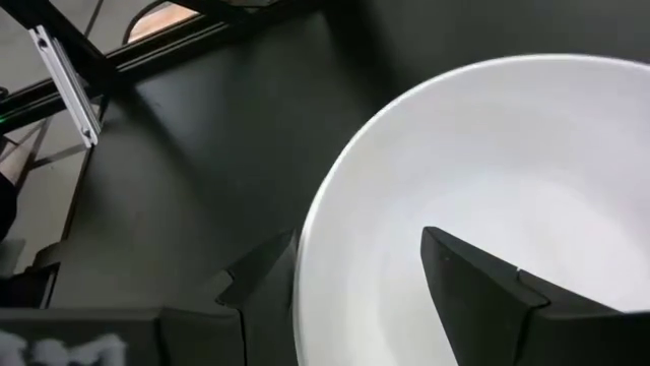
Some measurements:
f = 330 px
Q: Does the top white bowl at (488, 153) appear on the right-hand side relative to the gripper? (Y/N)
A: Y
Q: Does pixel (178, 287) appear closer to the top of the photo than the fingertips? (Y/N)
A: N.
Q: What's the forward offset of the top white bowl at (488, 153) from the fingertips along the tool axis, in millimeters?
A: Roughly 34 millimeters ahead of the tips.
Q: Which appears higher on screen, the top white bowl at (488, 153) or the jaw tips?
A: In the image, the top white bowl at (488, 153) appears higher than the jaw tips.
